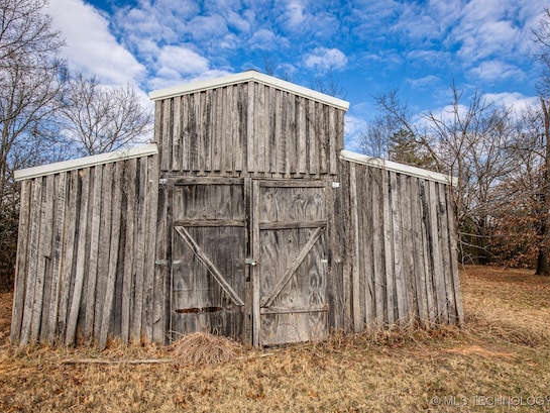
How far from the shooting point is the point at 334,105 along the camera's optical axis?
20.4 feet

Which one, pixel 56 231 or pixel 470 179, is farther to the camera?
pixel 470 179

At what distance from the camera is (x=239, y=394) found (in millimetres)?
3993

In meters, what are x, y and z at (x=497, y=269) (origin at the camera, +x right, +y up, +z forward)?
(11.65, -3.27, 19.19)

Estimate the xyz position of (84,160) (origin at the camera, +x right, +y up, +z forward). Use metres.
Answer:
(-2.82, 0.69, 5.58)

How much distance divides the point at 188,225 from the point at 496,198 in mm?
10528

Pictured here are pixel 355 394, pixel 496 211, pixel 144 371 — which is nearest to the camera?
pixel 355 394

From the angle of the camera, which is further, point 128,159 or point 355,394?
point 128,159

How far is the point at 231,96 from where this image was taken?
232 inches

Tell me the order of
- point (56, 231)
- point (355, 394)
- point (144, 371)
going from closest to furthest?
point (355, 394)
point (144, 371)
point (56, 231)

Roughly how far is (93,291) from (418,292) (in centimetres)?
508

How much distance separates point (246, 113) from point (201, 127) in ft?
2.44

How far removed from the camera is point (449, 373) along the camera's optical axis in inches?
179

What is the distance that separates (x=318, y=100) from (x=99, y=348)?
4987mm

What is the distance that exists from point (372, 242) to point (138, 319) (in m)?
3.79

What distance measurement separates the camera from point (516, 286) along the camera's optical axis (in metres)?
12.9

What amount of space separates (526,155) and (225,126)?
12994 mm

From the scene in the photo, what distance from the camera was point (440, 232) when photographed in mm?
6407

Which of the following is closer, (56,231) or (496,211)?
(56,231)

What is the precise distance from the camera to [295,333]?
18.8 feet

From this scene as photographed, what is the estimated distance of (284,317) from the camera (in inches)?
225

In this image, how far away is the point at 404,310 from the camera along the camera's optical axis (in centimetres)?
608

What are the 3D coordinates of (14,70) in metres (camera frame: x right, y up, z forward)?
(-8.74, 4.58, 12.71)
